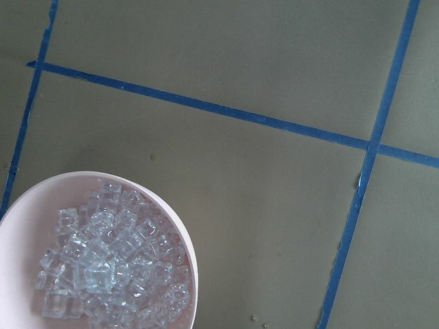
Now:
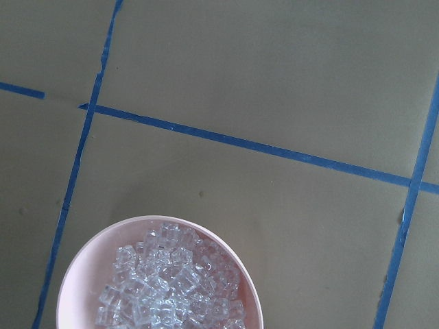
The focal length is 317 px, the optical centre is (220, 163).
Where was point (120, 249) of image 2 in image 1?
[61, 211]
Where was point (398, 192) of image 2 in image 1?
[355, 156]
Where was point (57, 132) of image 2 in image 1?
[4, 92]
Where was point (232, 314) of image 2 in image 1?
[177, 279]
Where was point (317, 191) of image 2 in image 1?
[271, 154]
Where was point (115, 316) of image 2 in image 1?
[57, 281]
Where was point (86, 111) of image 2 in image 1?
[33, 69]
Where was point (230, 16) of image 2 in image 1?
out of view
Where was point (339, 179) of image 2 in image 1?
[294, 142]
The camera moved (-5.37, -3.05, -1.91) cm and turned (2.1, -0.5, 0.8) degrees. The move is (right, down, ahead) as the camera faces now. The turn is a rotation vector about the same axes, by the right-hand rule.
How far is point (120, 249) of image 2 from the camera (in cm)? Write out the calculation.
Match in image 1: (61, 211)
Lens distortion: small
Without the rotation = (61, 211) rotated by (-2.1, 0.5, -0.8) degrees = (64, 225)
Parallax in x = 64 − 120 = -56 px
Pixels from centre = 64 − 220 = -156 px
Depth = (focal length × move right − pixels from centre × move ahead) / parallax = (317 × (-5.37) − (-156) × (-1.91)) / (-56) = (-1702.29 − 297.96) / (-56) = -2000.25 / (-56) = 35.7 cm
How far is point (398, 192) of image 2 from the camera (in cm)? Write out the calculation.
Match in image 1: (355, 156)
Lens distortion: small
Without the rotation = (355, 156) rotated by (-2.1, 0.5, -0.8) degrees = (358, 166)
Parallax in x = 358 − 398 = -40 px
Pixels from centre = 358 − 220 = 138 px
Depth = (focal length × move right − pixels from centre × move ahead) / parallax = (317 × (-5.37) − 138 × (-1.91)) / (-40) = (-1702.29 − (-263.58)) / (-40) = -1438.71 / (-40) = 36.0 cm
